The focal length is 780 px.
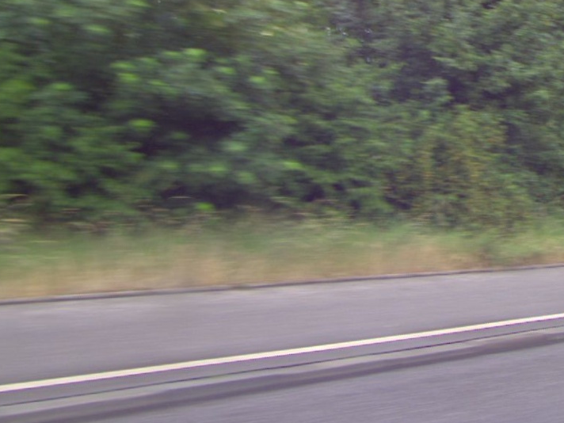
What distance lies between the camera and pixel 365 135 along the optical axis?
45.3 ft

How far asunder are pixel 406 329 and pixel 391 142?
7834mm

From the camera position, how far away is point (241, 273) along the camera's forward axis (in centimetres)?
932

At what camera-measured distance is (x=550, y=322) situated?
7.68 meters

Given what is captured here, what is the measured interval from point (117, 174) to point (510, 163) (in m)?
7.41

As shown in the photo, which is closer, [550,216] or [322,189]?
[322,189]

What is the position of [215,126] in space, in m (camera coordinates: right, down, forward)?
(-0.97, -1.24, 12.00)

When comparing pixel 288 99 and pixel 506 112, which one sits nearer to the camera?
pixel 288 99

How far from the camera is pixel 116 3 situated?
9865mm

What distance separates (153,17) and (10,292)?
4766mm

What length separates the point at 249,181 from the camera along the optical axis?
11232 millimetres

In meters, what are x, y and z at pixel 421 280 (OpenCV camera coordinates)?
(1.78, 0.84, 9.84)

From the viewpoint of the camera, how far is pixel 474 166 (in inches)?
534

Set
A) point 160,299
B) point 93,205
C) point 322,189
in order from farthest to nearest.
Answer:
point 322,189 → point 93,205 → point 160,299

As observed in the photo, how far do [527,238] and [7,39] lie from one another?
7.85 m

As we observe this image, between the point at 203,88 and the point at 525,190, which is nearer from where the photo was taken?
the point at 203,88

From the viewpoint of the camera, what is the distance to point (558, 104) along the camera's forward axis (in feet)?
51.0

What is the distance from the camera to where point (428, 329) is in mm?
7314

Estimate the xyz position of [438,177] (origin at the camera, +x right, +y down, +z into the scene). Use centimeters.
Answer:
(278, -57, 1361)

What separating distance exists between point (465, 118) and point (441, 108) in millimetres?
1574

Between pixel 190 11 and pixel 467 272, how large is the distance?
17.3ft

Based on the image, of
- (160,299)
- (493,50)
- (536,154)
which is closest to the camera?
(160,299)

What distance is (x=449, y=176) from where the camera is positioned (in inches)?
534
